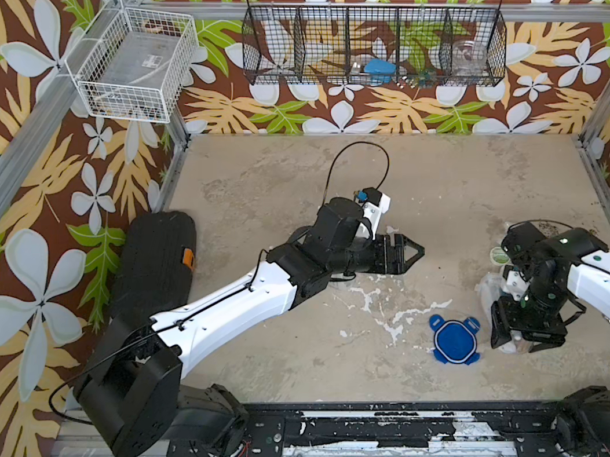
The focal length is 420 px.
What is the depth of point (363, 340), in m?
0.872
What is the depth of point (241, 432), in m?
0.669
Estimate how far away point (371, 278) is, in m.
0.955
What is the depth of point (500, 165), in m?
1.172
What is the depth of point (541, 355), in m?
0.853
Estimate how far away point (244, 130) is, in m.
1.261
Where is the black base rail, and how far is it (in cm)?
(525, 432), 76.0 cm
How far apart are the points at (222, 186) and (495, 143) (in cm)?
76.8
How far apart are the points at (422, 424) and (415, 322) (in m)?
0.188
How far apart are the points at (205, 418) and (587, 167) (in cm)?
111.3
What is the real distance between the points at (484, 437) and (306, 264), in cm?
48.6
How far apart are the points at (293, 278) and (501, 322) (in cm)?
36.9
